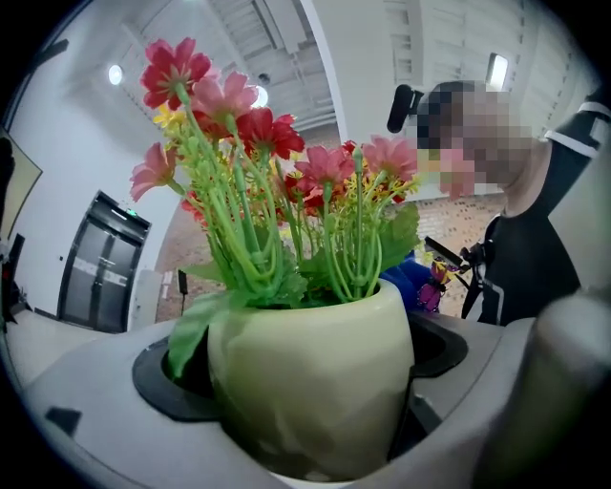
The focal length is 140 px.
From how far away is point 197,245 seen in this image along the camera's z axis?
256.4 centimetres

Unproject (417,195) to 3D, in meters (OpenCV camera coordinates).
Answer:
(1.454, -0.651, 1.639)

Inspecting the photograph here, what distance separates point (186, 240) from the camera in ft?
9.134

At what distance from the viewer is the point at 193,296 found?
6.810ft

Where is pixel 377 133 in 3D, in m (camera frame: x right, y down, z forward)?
(0.564, -0.921, 0.971)

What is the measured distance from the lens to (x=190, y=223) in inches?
118.16

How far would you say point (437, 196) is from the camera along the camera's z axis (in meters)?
1.529

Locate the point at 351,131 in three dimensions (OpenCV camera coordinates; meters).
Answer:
(0.346, -0.927, 0.996)

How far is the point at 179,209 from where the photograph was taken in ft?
11.802

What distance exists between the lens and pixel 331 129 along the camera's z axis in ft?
9.930

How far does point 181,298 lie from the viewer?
2.152 m

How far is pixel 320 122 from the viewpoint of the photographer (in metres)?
3.324
